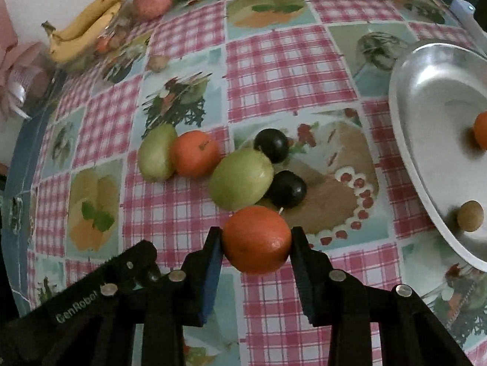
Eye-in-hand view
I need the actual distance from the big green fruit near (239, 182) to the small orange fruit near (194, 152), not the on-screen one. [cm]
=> ~4.6 cm.
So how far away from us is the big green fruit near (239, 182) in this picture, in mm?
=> ~152 mm.
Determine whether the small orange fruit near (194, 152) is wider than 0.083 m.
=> No.
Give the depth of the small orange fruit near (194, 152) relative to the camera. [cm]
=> ~17.0 cm.
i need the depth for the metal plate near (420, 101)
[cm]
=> ~17.0 cm.
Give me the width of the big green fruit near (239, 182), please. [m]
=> ~0.039 m.
